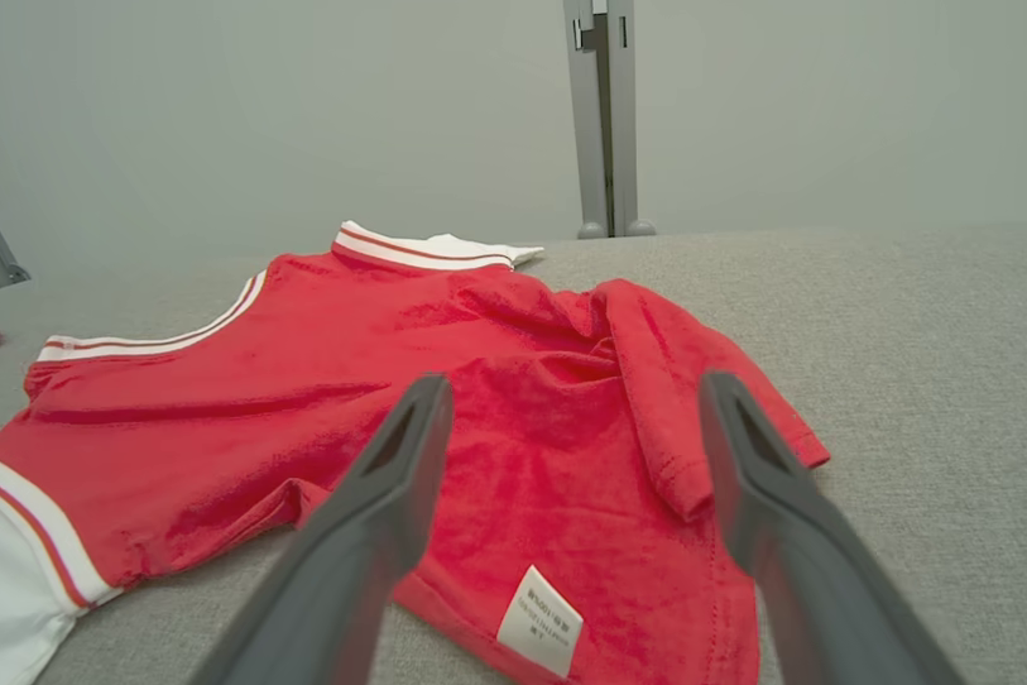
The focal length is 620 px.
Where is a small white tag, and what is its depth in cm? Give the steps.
Location: (538, 630)
Endpoints: (510, 601), (578, 637)
Size in the image = √((578 − 510)² + (637 − 601)²) = 77 px
Actual size ≈ 2.4 cm
Depth = focal length × actual size / size in the image = 620 × 2.4 / 77 = 19.3 cm
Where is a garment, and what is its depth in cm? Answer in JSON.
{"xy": [180, 446], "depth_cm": 31.8}
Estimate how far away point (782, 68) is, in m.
0.766
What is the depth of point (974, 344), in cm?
33.8
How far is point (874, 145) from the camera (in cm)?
79.9
